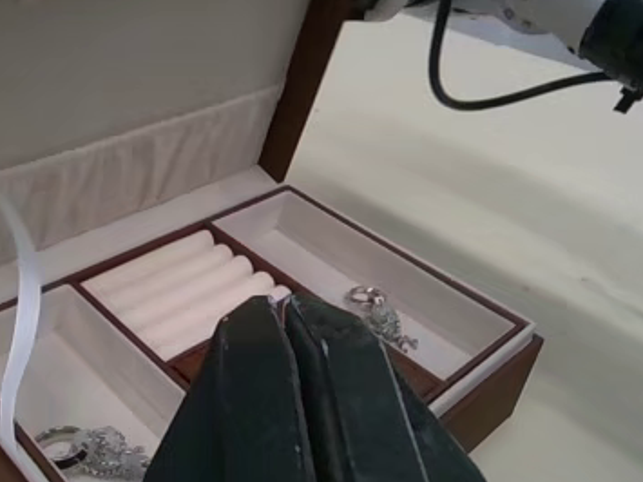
Measured in 3D, the distance from the surface at x=335, y=430 to the surface at x=527, y=191 is 52.4 centimetres.
Between the surface at x=529, y=365 and the surface at x=363, y=374, the one more in the foreground is the surface at x=363, y=374.
Of the surface at x=89, y=205 and the surface at x=527, y=191, nearest the camera position is the surface at x=89, y=205.
Between the surface at x=335, y=430 and the surface at x=301, y=125, the one lying at greater depth is the surface at x=301, y=125.
